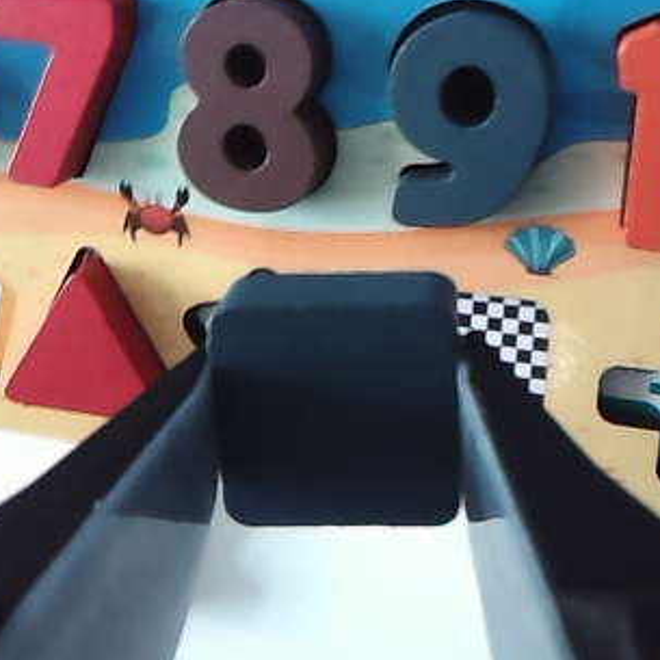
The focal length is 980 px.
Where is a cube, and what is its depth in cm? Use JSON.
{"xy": [336, 399], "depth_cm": 11.5}
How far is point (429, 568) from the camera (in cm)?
23.1
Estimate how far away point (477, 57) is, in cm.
18.4
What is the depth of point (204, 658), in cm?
24.4
